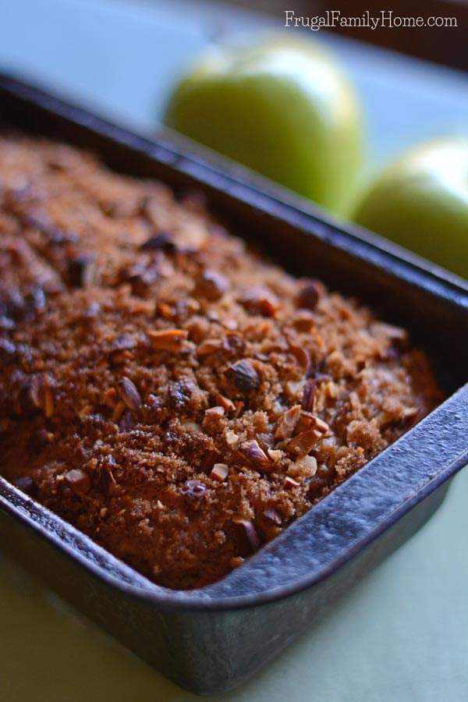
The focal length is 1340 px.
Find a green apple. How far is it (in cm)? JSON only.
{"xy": [274, 115], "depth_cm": 52.1}
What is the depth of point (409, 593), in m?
0.412
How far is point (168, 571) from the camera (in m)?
0.379
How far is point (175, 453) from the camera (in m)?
0.394
